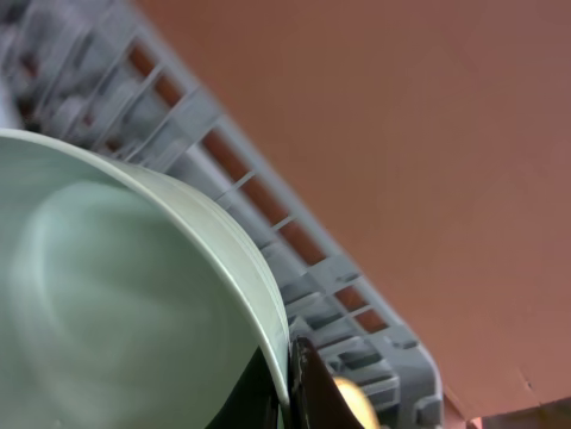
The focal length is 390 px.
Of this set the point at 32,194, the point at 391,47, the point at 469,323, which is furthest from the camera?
the point at 469,323

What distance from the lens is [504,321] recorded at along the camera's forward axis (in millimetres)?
484

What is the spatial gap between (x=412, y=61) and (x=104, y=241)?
361 mm

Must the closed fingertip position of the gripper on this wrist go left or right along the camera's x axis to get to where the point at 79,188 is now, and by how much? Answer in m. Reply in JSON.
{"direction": "left", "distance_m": 0.067}

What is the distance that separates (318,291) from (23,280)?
0.281 meters

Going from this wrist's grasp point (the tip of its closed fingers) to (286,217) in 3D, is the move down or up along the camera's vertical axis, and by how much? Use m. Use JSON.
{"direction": "up", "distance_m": 0.032}

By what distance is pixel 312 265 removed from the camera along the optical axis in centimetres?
37.4

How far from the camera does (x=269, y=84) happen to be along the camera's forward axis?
1.453 ft

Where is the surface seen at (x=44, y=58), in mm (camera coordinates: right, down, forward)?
(-204, -132, 323)

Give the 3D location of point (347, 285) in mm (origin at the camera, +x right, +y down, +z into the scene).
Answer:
(61, 69, 375)

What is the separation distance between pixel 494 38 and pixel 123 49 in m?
0.337

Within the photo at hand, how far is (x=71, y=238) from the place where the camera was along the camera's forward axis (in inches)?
5.17

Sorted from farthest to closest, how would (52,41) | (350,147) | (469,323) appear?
1. (469,323)
2. (350,147)
3. (52,41)

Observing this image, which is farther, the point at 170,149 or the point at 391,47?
the point at 391,47

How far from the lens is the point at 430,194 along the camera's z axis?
43.9 centimetres

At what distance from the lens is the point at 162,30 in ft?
1.495

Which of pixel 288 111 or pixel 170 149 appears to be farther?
pixel 288 111

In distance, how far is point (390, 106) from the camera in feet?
1.355

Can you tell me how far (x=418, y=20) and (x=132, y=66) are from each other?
0.271m

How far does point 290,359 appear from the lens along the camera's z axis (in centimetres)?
8.4

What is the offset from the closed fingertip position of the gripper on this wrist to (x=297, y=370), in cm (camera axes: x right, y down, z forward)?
(0.3, -0.5, -2.1)

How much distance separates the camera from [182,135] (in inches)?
13.52

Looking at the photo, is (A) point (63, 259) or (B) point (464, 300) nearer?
(A) point (63, 259)

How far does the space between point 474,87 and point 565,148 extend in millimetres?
109

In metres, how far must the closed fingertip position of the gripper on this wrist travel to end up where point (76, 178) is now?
0.085

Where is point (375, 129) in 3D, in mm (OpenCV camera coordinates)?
(100, -94, 427)

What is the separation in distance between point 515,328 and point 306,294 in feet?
0.975
